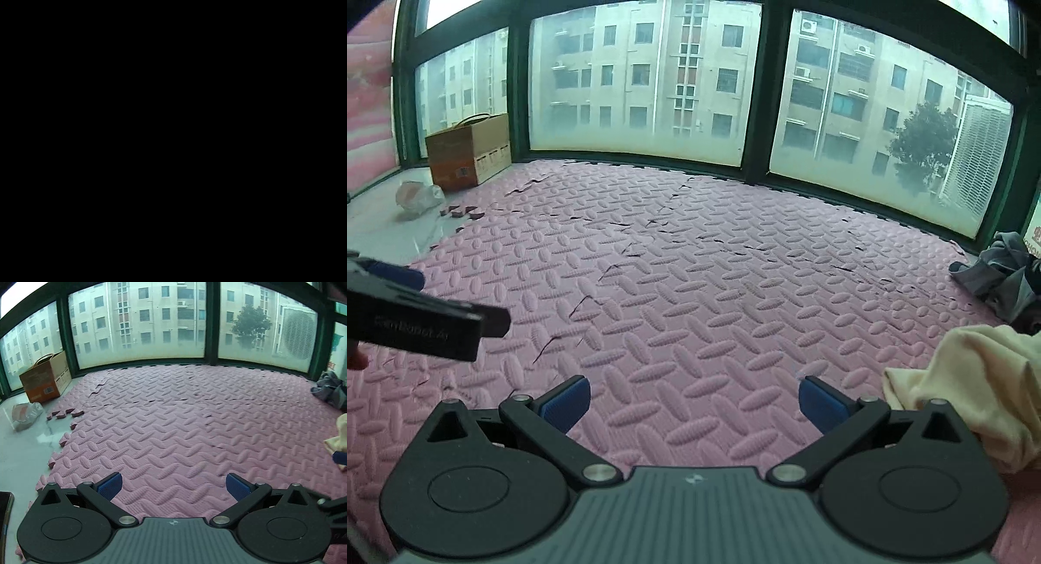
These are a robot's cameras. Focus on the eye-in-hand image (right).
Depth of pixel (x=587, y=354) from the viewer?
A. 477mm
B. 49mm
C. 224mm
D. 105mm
C
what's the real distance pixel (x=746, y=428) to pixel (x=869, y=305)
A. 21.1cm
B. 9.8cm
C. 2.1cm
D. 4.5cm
A
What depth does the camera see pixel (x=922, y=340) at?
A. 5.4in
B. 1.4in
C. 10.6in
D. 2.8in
C
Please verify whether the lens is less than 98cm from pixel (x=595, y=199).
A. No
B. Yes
B
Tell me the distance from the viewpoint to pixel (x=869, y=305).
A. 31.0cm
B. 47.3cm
A
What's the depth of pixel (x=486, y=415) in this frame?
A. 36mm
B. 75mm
B
